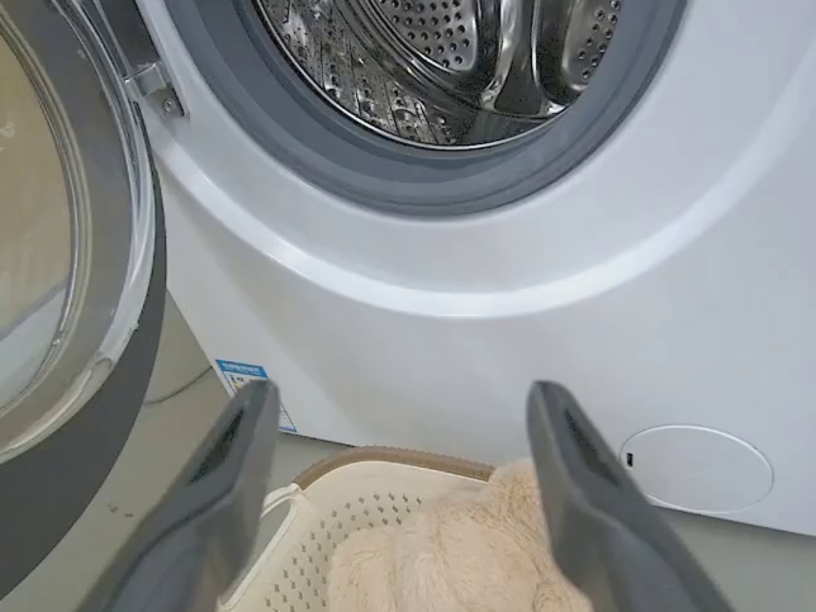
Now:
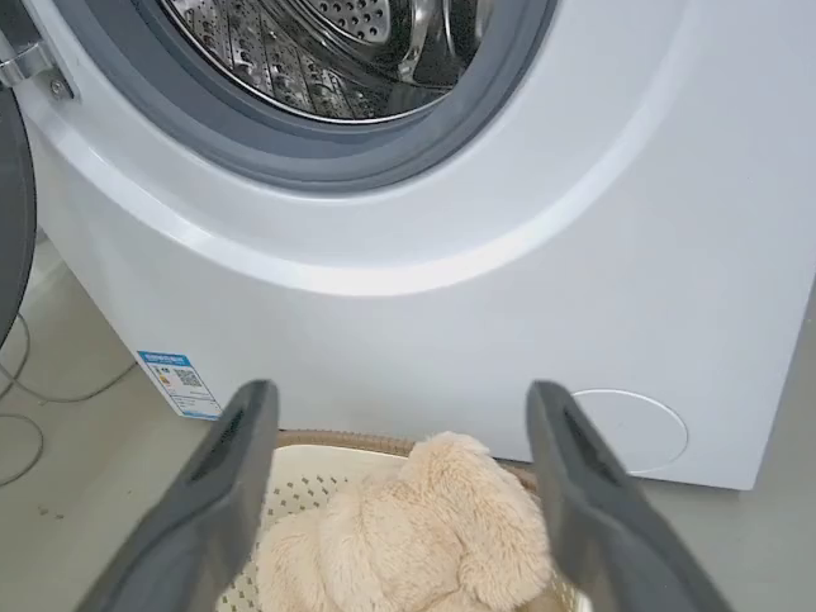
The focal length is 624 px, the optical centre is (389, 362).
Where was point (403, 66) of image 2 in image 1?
[485, 95]
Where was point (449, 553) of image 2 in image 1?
[526, 580]
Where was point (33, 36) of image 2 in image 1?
[152, 56]
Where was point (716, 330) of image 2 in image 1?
[815, 370]
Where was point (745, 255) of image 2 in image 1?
out of view
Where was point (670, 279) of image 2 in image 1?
[771, 316]
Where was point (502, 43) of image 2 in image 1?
[615, 76]
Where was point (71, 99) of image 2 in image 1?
[181, 117]
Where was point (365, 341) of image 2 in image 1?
[445, 362]
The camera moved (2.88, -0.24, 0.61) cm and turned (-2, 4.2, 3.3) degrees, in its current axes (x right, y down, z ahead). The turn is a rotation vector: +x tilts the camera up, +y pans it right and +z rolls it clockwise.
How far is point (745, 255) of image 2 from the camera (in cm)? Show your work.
In image 1: out of view, so can't triangulate
Estimated depth ≈ 36.4 cm
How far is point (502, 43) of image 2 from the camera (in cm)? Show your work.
In image 1: (615, 76)
Lens distortion: small
Without the rotation = (615, 76) rotated by (2, -4.2, -3.3) degrees = (551, 45)
Shift in x = 551 - 502 = 49 px
Pixels from centre = 551 - 389 = 162 px
Depth = (focal length × move right - pixels from centre × move ahead) / shift = (624 × 2.88 - 162 × 0.61) / 49 = (1797.12 - 98.82) / 49 = 1698.3 / 49 = 34.7 cm
